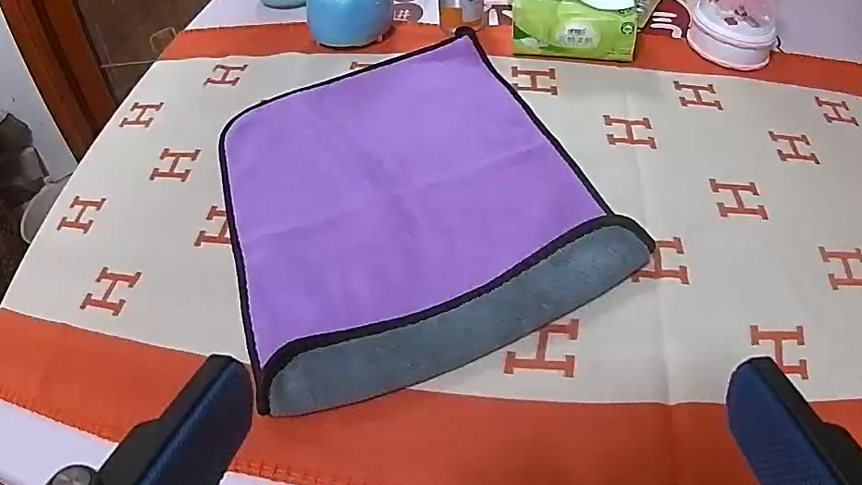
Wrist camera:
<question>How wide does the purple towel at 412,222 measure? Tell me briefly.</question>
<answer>29.3 centimetres, roughly.</answer>
